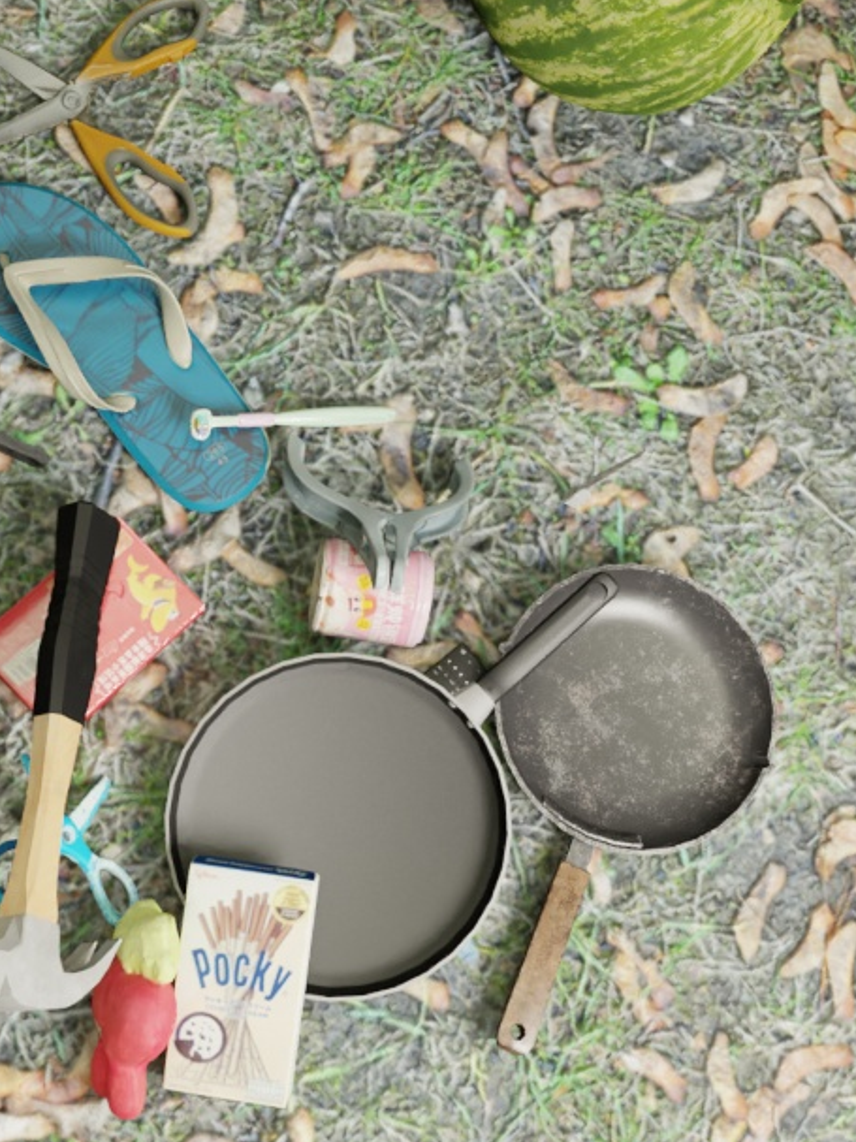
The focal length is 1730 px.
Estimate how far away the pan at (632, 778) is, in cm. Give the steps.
Edge pixels: (745, 630), (497, 1044)
Physical size across the view ≈ 33.2 cm
Size in pixels = √((745 − 497)² + (1044 − 630)²) = 483 px
Distance from the camera = focal length × physical size ÷ size in pixels = 1730 × 33.2 ÷ 483 = 118.9 cm
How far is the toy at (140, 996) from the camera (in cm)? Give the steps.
Edge pixels: (140, 899), (126, 1120)
Physical size across the view ≈ 13.9 cm
Size in pixels = √((140 − 126)² + (1120 − 899)²) = 221 px
Distance from the camera = focal length × physical size ÷ size in pixels = 1730 × 13.9 ÷ 221 = 108.8 cm
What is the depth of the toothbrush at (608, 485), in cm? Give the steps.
Edge pixels: (564, 503), (641, 490)
Physical size across the view ≈ 5.2 cm
Size in pixels = √((641 − 564)² + (503 − 490)²) = 78 px
Distance from the camera = focal length × physical size ÷ size in pixels = 1730 × 5.2 ÷ 78 = 115.3 cm
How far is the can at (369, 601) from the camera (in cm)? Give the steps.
Edge pixels: (313, 586), (434, 601)
Physical size across the view ≈ 8.3 cm
Size in pixels = √((434 − 313)² + (601 − 586)²) = 122 px
Distance from the camera = focal length × physical size ÷ size in pixels = 1730 × 8.3 ÷ 122 = 117.7 cm
